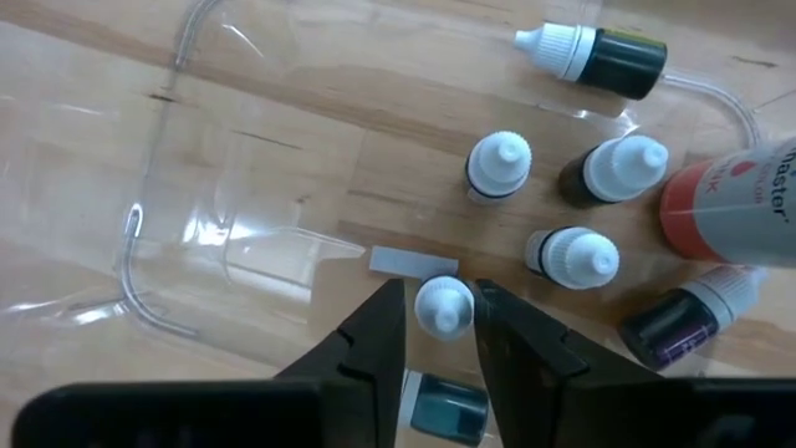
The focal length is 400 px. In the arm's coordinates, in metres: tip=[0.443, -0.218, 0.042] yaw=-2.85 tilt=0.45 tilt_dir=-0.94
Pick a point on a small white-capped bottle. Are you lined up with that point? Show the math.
Small white-capped bottle: pixel (443, 306)
Where the gripper would land: (444, 293)
Gap right in the image ≈ 0.000 m
Gap up in the image ≈ -0.003 m
Image right, in the arm's axes = (cos(yaw), sin(yaw)) = (cos(-2.85), sin(-2.85)) = (-0.958, -0.287)
Image up, in the arm's axes = (-sin(yaw), cos(yaw)) = (0.287, -0.958)
Move = gap right × image right + gap up × image up = 0.000 × (-0.958, -0.287) + (-0.003) × (0.287, -0.958) = (-0.001, 0.003) m
Goal = tip + move = (0.443, -0.218) + (-0.001, 0.003) = (0.442, -0.215) m
Length of the move = √((-0.001)² + 0.003²) = 0.003 m
Lined up (within 0.02 m)? 0.003 < 0.02, so yes
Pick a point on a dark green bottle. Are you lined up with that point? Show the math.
Dark green bottle: pixel (597, 55)
Where the gripper would land: (444, 293)
Gap right in the image ≈ 0.049 m
Gap up in the image ≈ 0.076 m
Image right, in the arm's axes = (cos(yaw), sin(yaw)) = (cos(-2.85), sin(-2.85)) = (-0.958, -0.287)
Image up, in the arm's axes = (-sin(yaw), cos(yaw)) = (0.287, -0.958)
Move = gap right × image right + gap up × image up = 0.049 × (-0.958, -0.287) + 0.076 × (0.287, -0.958) = (-0.025, -0.087) m
Goal = tip + move = (0.443, -0.218) + (-0.025, -0.087) = (0.418, -0.305) m
Length of the move = √((-0.025)² + (-0.087)²) = 0.091 m
Lined up (within 0.02 m)? 0.091 ≥ 0.02, so no
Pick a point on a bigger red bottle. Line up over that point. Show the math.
Bigger red bottle: pixel (734, 204)
Where the gripper would land: (444, 293)
Gap right in the image ≈ 0.077 m
Gap up in the image ≈ 0.024 m
Image right, in the arm's axes = (cos(yaw), sin(yaw)) = (cos(-2.85), sin(-2.85)) = (-0.958, -0.287)
Image up, in the arm's axes = (-sin(yaw), cos(yaw)) = (0.287, -0.958)
Move = gap right × image right + gap up × image up = 0.077 × (-0.958, -0.287) + 0.024 × (0.287, -0.958) = (-0.067, -0.045) m
Goal = tip + move = (0.443, -0.218) + (-0.067, -0.045) = (0.376, -0.263) m
Length of the move = √((-0.067)² + (-0.045)²) = 0.081 m
Lined up already (within 0.02 m)? 0.081 ≥ 0.02, so no
